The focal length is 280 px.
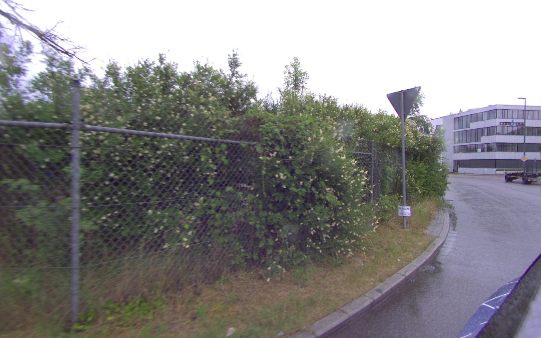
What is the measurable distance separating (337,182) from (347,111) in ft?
8.82

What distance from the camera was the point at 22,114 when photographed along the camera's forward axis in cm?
304

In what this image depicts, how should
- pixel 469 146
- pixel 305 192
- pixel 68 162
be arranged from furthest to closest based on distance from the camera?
pixel 469 146
pixel 305 192
pixel 68 162

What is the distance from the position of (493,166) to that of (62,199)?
78.3 metres

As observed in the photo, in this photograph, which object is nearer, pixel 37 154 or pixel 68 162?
pixel 37 154

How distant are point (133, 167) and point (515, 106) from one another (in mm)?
80376

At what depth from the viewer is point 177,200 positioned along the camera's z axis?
390cm

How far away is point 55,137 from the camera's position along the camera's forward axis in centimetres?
278

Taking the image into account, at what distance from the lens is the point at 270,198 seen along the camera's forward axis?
4.13 metres

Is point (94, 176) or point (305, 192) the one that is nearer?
point (94, 176)

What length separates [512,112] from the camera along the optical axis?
206ft

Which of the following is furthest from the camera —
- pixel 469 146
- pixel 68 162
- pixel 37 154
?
pixel 469 146

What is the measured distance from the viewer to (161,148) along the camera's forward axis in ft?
11.0

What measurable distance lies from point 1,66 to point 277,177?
3.32 meters

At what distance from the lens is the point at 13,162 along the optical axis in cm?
306

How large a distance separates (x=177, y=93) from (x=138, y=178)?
46.2 inches

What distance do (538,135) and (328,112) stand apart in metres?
79.6

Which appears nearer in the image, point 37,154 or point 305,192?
point 37,154

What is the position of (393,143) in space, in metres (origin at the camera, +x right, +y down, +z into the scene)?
(3.62, -0.62, 8.00)

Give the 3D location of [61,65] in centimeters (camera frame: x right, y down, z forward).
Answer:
(-219, -103, 298)

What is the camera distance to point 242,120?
388 cm

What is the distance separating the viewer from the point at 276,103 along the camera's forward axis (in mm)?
5647

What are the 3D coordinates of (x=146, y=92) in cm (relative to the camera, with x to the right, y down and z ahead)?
(-156, -91, 362)
